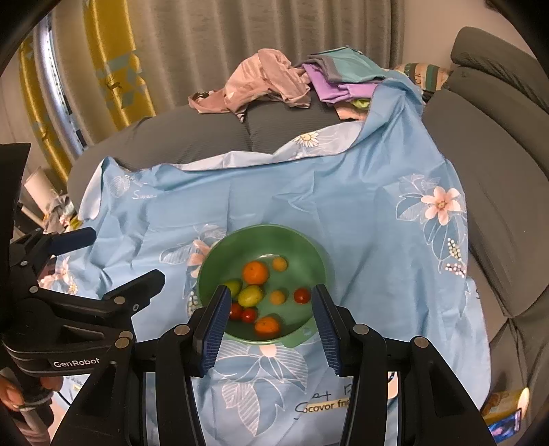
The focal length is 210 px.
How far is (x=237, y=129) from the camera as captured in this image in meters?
0.564

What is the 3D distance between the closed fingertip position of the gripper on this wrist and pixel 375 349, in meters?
0.075

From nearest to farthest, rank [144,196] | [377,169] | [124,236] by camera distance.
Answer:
[124,236] → [377,169] → [144,196]

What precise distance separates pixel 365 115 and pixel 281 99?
25.2 centimetres

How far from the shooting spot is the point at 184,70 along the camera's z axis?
2.232 ft

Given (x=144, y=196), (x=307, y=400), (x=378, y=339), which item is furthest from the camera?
(x=144, y=196)

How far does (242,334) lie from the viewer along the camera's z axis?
0.308 meters

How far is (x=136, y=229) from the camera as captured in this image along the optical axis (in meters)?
0.486

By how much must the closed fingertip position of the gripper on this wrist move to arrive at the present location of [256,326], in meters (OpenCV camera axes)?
(-0.028, 0.108, 0.183)

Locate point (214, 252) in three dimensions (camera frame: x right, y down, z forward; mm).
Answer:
(-103, 30, 358)

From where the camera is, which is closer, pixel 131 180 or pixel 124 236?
pixel 124 236

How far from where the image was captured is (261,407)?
24.5cm

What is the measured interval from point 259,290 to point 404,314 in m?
0.275

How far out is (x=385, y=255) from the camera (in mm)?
403

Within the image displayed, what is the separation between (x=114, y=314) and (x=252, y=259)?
32.4cm

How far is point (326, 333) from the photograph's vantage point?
0.284ft

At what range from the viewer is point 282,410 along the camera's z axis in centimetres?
23.5

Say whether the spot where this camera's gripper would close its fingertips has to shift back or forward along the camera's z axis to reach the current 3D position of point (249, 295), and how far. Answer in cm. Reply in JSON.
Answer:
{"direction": "forward", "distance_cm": 21.5}

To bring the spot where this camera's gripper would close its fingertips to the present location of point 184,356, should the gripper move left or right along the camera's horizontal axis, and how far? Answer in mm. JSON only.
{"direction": "left", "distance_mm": 35}

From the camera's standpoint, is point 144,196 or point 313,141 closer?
point 313,141

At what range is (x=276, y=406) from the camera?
0.798ft

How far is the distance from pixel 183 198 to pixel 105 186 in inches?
12.06

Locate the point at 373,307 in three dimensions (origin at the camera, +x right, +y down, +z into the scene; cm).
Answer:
(18.4, 13.2, 34.1)

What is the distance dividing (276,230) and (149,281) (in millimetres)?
274

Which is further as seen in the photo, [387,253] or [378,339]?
[387,253]

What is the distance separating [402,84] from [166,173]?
2.398ft

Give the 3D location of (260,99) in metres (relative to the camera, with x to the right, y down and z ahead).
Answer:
(-0.038, -0.403, 0.533)
